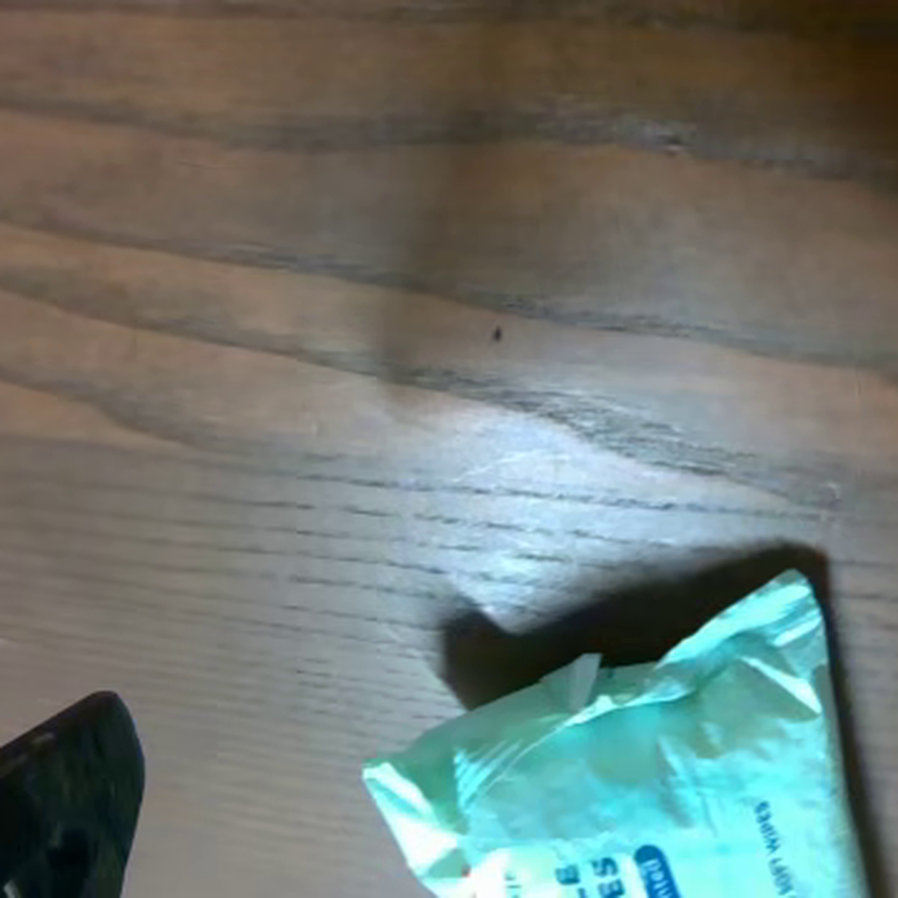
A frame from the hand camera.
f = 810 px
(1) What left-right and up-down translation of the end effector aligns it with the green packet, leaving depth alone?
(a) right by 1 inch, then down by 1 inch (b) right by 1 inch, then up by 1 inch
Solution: a
